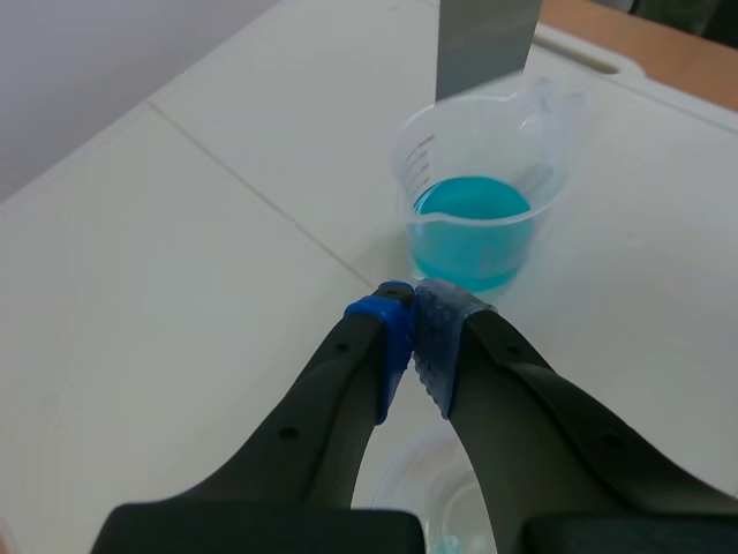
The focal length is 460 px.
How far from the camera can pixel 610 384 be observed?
0.260 m

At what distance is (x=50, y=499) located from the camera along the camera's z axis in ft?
0.888

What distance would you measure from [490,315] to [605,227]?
246 mm

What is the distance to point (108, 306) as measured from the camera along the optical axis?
1.102 ft

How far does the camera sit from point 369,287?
0.313 m

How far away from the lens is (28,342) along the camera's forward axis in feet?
1.079

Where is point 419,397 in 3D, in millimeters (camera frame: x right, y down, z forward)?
(28, 67, 272)

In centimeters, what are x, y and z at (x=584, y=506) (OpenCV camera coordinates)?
(3.0, 3.1, 6.3)

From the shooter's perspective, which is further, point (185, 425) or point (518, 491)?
point (185, 425)

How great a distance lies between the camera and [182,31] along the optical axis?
544 millimetres

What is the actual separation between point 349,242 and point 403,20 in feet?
0.854

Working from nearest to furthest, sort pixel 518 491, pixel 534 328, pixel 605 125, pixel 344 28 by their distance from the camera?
pixel 518 491
pixel 534 328
pixel 605 125
pixel 344 28

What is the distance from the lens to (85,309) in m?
0.337

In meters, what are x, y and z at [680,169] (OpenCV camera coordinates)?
(0.219, -0.083, 0.319)

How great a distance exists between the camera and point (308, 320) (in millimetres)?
308

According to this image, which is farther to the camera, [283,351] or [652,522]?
[283,351]

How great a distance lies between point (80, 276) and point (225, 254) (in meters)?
0.119

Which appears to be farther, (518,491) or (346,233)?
(346,233)

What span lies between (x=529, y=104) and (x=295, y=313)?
19.9 cm

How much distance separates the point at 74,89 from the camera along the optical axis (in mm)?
516

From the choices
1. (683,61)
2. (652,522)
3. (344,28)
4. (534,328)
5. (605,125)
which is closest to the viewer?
(652,522)

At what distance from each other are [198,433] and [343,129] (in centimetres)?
26.2

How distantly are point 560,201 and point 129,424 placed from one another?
32.8 cm
